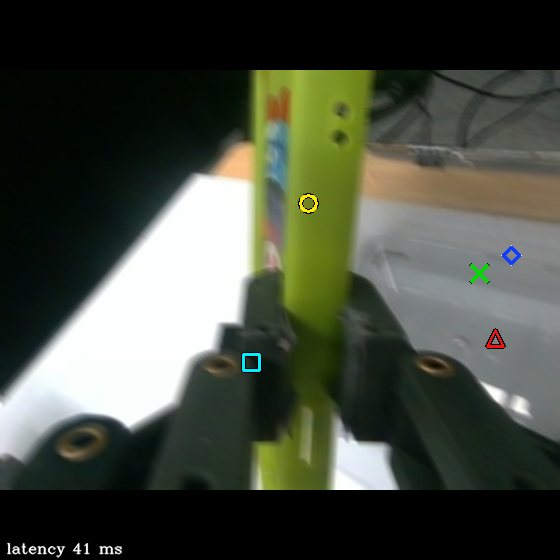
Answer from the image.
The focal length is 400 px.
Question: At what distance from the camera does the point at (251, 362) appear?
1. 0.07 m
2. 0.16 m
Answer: 1

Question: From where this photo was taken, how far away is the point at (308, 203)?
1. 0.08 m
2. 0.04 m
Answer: 1

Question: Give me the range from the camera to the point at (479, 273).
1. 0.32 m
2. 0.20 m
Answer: 1

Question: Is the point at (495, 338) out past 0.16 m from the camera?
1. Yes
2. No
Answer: 1

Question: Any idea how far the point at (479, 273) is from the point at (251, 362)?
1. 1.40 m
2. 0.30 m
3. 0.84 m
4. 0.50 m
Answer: 2

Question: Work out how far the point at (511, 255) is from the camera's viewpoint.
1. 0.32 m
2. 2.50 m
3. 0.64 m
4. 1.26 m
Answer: 1

